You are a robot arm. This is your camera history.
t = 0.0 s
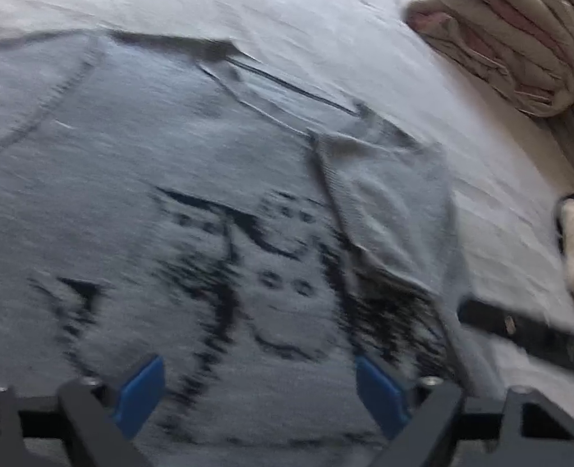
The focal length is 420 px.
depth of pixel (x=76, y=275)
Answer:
0.177 m.
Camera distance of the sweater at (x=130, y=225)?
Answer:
0.208 m.
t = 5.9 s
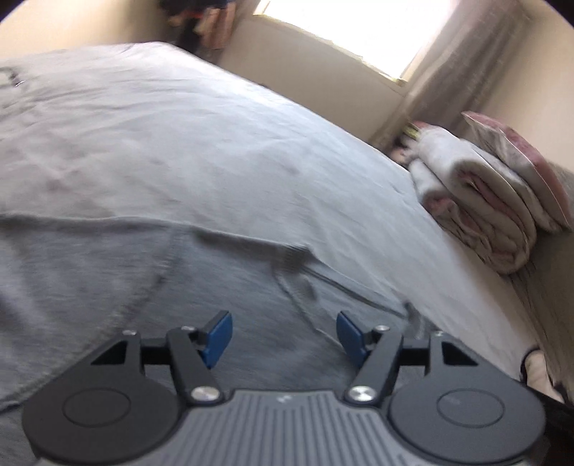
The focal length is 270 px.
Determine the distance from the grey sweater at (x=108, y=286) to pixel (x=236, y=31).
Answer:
2.313 m.
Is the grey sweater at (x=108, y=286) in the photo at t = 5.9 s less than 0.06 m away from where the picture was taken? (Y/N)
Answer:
N.
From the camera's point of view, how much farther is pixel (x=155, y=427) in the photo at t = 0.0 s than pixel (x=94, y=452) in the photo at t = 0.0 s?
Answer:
0.092 m.
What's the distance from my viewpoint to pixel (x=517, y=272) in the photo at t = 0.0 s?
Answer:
0.399 m.
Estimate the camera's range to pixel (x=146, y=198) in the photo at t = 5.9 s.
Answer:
0.224 m.
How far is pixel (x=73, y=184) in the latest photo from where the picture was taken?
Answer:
0.187 m.
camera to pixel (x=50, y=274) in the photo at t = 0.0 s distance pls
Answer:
0.171 m.
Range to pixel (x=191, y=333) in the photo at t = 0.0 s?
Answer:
0.189 m.
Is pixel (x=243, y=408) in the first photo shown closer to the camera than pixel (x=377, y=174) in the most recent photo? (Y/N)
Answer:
Y.
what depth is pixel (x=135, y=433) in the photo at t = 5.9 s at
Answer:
0.043 m.
